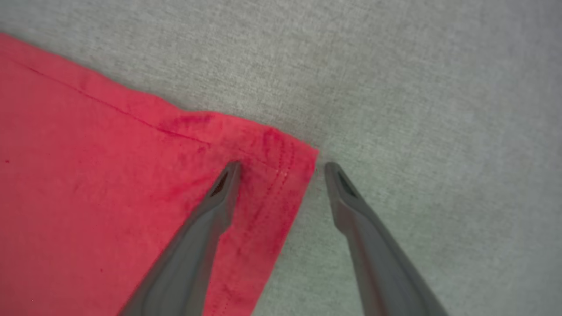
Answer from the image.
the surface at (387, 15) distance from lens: 10.0 cm
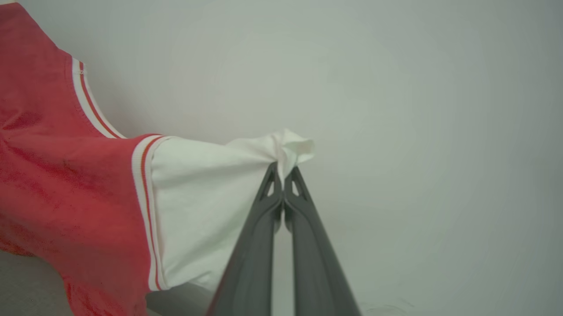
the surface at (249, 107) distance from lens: 29.1 cm
